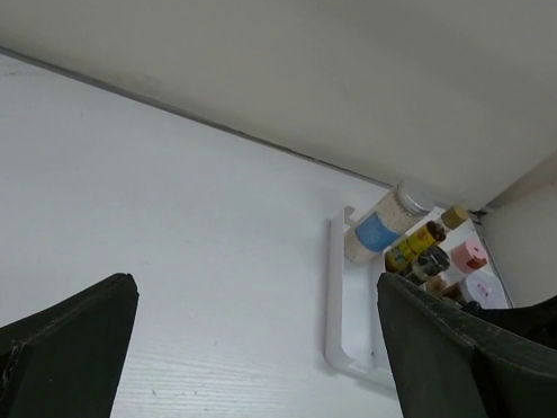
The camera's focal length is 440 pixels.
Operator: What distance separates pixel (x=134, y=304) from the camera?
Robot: Approximately 14.6 cm.
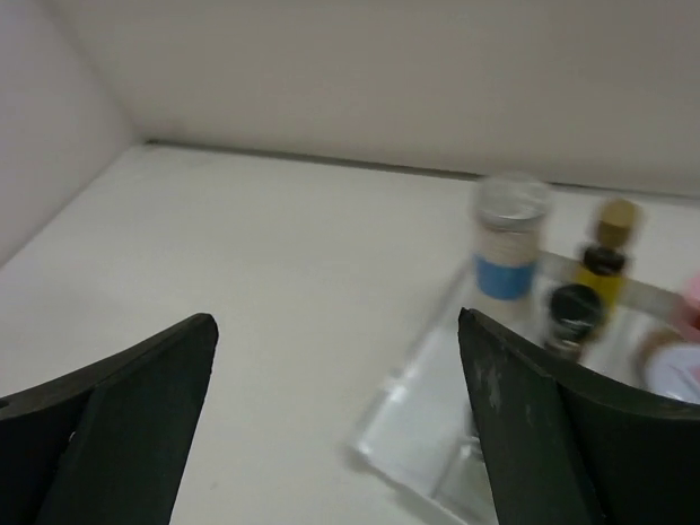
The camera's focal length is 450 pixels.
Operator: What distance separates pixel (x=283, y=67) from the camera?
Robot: Approximately 59.1 cm.
